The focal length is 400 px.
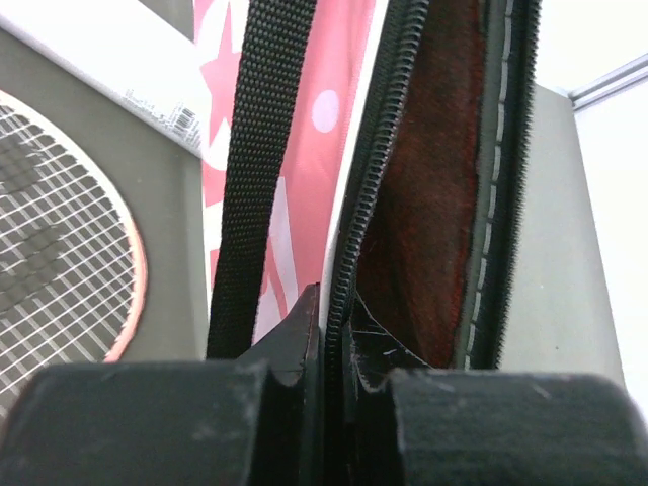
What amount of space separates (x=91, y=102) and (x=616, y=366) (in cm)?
70.5

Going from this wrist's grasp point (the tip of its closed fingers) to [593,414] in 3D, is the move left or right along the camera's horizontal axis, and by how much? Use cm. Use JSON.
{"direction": "right", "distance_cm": 2.0}

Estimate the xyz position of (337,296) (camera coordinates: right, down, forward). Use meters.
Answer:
(0.002, 0.013, 0.099)

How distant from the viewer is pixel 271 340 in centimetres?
9.2

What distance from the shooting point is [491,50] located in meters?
0.094

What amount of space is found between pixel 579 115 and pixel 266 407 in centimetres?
84.5

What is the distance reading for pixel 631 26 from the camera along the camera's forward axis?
543 mm

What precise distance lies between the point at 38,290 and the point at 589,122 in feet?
2.684

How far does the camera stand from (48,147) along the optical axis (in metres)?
0.255

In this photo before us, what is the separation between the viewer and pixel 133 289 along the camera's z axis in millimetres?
262

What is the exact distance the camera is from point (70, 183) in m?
0.257

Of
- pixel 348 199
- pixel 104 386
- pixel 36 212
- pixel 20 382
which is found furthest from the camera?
pixel 36 212

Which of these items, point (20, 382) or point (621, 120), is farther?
point (621, 120)

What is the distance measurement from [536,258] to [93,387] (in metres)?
0.564

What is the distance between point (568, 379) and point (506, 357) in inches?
18.36

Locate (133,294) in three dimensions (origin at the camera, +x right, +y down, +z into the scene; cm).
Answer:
(-13.0, 3.3, 26.1)

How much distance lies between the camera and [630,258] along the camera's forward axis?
617 mm

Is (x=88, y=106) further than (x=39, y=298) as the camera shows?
Yes

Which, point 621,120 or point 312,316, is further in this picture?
point 621,120

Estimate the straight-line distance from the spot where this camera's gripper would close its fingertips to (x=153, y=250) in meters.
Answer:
0.182

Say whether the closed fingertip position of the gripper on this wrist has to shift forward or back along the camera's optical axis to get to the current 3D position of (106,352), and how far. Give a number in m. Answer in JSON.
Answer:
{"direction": "forward", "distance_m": 0.099}

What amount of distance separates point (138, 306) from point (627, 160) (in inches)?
29.06

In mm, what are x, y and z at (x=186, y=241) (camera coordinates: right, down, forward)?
(-106, -2, 293)

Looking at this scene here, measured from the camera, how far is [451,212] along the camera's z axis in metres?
0.108

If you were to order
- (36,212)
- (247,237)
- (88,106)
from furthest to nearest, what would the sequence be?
(88,106)
(36,212)
(247,237)

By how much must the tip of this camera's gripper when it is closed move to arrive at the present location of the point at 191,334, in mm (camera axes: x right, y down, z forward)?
(-99, 46, 133)

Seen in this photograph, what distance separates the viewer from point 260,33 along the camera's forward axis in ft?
0.382
